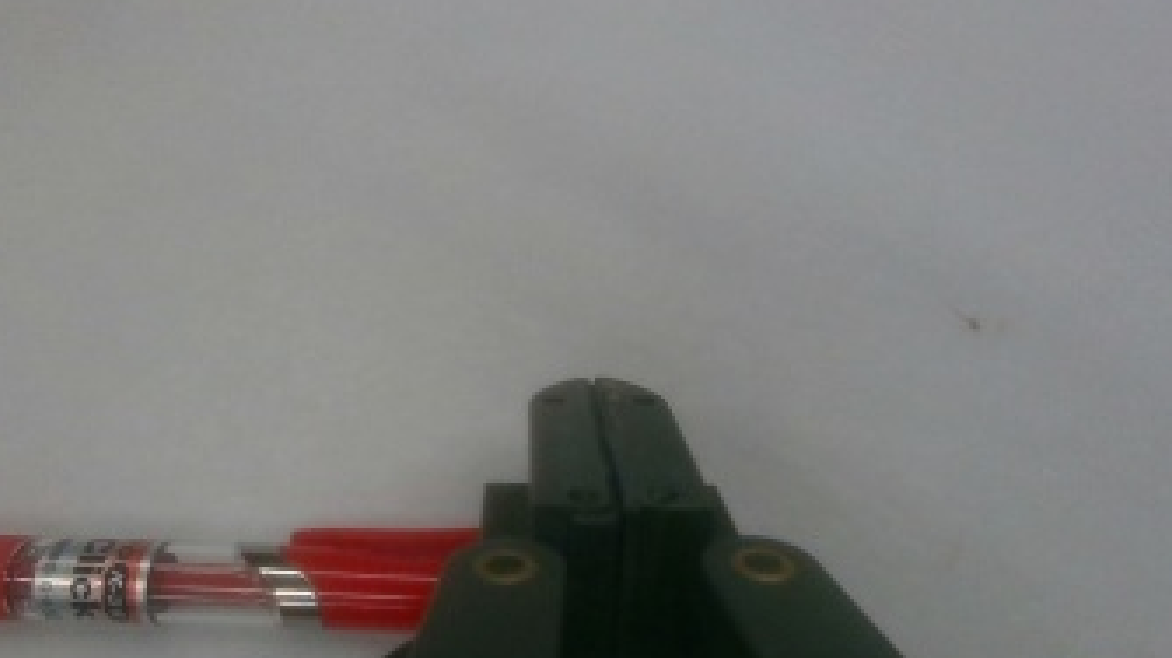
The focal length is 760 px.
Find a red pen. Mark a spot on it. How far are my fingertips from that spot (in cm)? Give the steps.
Where the fingertips would meet: pixel (583, 447), depth ≈ 11.2 cm
Red pen: pixel (348, 575), depth ≈ 9.0 cm
Ahead = object depth - fingertip depth = 9.0 - 11.2 = -2.2 cm
Right of the fingertips ≈ -3.0 cm
Down from the fingertips ≈ 1.4 cm
Straight-line distance = √(ahead² + right² + down²) = √((-2.2)² + (-3.0)² + 1.4²) = 4.0 cm
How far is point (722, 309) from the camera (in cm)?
13.6
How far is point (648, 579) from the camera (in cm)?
7.7
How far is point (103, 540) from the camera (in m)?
0.110
